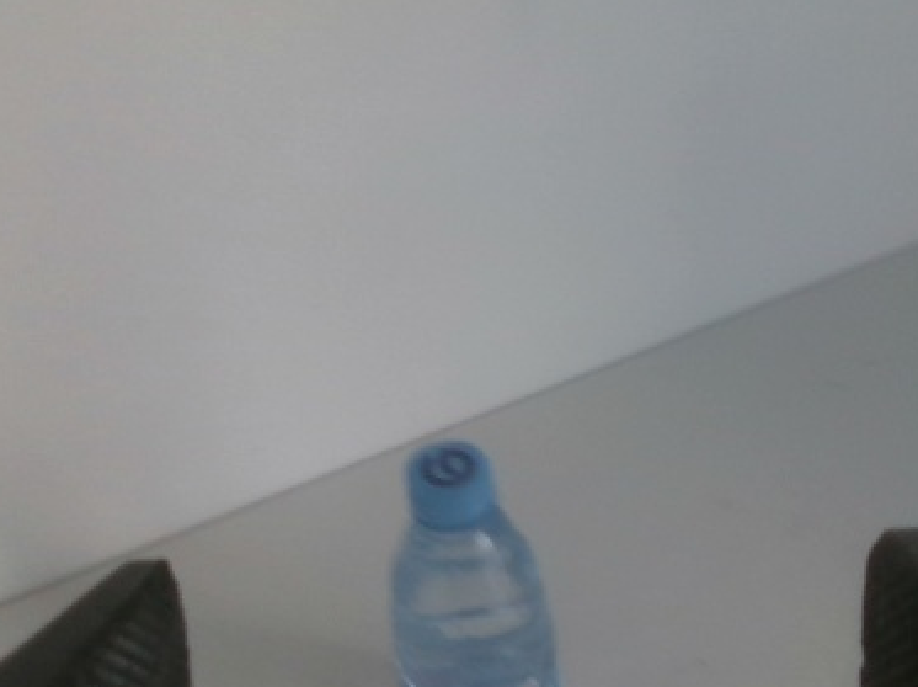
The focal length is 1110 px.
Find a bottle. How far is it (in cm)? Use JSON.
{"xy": [478, 634], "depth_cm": 40.1}
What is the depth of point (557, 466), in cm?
63.7
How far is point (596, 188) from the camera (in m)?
0.63
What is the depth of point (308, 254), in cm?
56.0
